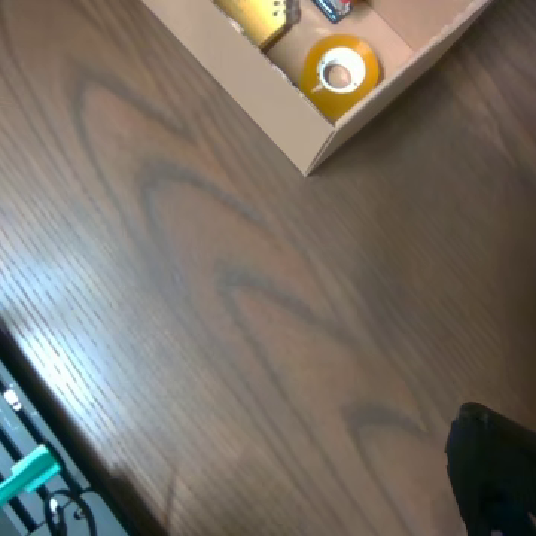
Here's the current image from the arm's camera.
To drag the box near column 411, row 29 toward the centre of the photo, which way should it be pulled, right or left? Left
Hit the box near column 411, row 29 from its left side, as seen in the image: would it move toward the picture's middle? No
